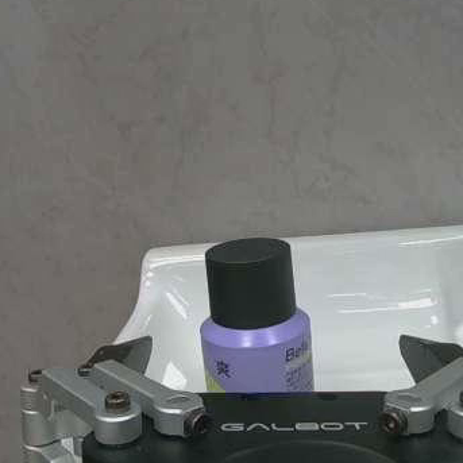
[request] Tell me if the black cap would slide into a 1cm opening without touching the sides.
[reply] No.
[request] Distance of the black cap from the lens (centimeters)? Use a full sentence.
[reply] In camera coordinates, the black cap has a depth of 20.0cm.
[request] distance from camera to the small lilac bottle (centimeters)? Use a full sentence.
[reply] Measured from the camera, the small lilac bottle is 19.8cm away.
